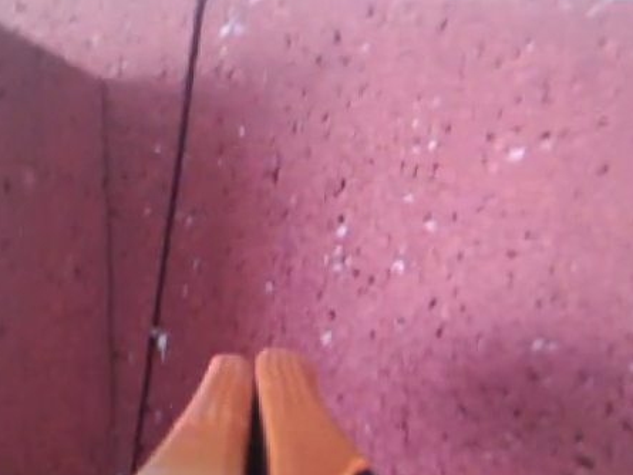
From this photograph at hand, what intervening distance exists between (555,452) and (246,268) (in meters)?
0.075

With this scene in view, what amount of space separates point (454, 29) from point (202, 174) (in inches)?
2.59

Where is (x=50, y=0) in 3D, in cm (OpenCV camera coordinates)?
(-6.8, -6.1, 17.5)

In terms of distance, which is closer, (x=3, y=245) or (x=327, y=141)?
(x=3, y=245)

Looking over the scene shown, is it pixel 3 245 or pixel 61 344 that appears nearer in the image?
pixel 3 245

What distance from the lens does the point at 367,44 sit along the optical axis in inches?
6.31

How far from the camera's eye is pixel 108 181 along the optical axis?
0.170m

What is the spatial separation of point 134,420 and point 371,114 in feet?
0.297

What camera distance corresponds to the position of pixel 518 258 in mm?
152

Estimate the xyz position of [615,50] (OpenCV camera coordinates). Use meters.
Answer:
(0.061, -0.039, 0.151)

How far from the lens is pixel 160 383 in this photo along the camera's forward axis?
0.541ft

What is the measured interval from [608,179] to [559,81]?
23 millimetres

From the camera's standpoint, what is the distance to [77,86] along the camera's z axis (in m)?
0.158

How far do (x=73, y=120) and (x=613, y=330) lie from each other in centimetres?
12.3

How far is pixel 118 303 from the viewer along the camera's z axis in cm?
16.8

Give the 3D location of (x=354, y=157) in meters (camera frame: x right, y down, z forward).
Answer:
(0.009, -0.018, 0.159)

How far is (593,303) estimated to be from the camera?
0.149 metres

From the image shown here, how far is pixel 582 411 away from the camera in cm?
14.8

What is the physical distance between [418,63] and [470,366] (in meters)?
0.067

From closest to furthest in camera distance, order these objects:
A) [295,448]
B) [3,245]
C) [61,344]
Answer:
[295,448] < [3,245] < [61,344]

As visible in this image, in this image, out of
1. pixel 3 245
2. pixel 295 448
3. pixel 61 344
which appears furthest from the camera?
pixel 61 344

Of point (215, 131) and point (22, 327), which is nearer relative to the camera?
point (22, 327)

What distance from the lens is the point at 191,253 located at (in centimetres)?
16.5
